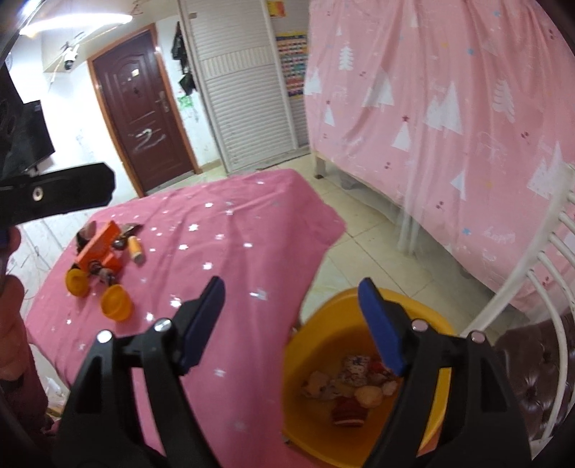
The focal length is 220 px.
Given the pink tablecloth at pixel (223,252) and the brown door at pixel (140,119), return the one closer to the camera.
(1) the pink tablecloth
(2) the brown door
-> (1) the pink tablecloth
What's the 3D distance the pink sheet at pixel (449,107) to the pink tablecloth at pixel (223,252)?
(1) 46.2 cm
(2) 93.1 cm
(3) 22.9 cm
-> (2) 93.1 cm
How far does the orange tube at pixel (135,252) lie from the point of view of this shot?
(1) 12.9 cm
(2) 6.9 cm
(3) 24.1 cm
(4) 3.7 cm
-> (3) 24.1 cm
Compare the depth of the yellow bin at pixel (335,327) and the pink sheet at pixel (449,107); which is closer to the camera?
(1) the pink sheet
(2) the yellow bin
-> (2) the yellow bin
The spot at (236,389) from the brown door at pixel (140,119), distance?
(1) 455.0 cm
(2) 279.5 cm
-> (2) 279.5 cm
